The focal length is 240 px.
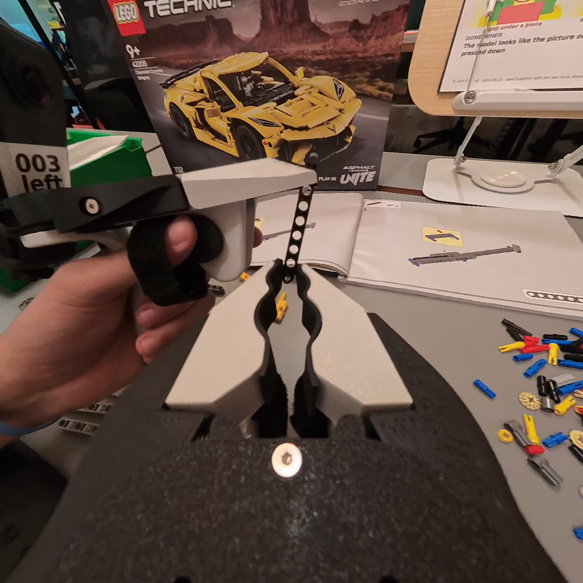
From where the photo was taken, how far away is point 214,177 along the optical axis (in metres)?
0.11

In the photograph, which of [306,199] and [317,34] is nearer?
[306,199]

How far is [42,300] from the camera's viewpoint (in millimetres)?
121

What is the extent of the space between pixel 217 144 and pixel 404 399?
1.558 feet

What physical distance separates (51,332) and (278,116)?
1.287ft

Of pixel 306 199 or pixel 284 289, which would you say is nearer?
pixel 306 199

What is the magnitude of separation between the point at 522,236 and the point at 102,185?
16.96 inches

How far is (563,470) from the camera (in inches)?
6.40

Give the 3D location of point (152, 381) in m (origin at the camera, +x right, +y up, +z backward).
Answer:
(-0.039, -0.025, -0.069)

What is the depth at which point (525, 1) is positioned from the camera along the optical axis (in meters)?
0.25

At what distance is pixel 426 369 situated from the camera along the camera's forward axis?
0.240ft

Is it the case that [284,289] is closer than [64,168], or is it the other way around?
[64,168]

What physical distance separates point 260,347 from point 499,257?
339 millimetres

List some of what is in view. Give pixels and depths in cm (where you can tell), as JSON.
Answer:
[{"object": "Lego box", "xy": [268, 94], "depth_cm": 35.5}, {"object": "green bin", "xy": [107, 164], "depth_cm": 36.7}, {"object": "open instruction booklet", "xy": [441, 268], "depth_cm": 28.9}, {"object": "yellow pin", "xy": [281, 307]}]

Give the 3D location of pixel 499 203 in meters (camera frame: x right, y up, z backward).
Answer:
(0.311, 0.132, -0.366)

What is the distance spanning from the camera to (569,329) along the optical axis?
22.6 cm

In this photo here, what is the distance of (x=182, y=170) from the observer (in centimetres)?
46.2

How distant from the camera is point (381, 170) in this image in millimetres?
480
